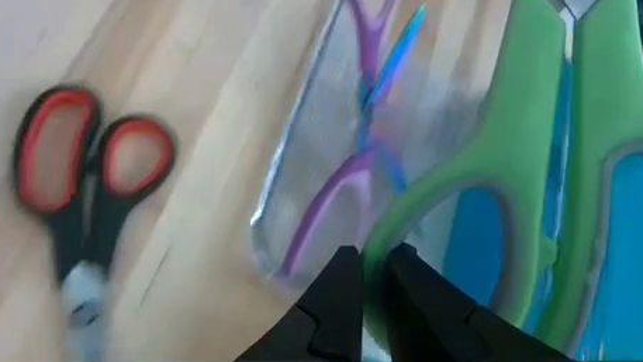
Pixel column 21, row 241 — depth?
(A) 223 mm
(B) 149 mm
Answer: (A) 223 mm
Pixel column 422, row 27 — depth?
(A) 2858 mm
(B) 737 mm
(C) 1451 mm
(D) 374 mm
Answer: (D) 374 mm
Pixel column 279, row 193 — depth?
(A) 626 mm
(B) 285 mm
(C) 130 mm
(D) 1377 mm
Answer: (B) 285 mm
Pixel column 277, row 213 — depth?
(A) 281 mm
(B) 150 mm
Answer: (A) 281 mm
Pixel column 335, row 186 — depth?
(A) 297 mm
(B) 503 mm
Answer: (A) 297 mm
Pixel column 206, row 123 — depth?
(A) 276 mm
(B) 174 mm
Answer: (A) 276 mm
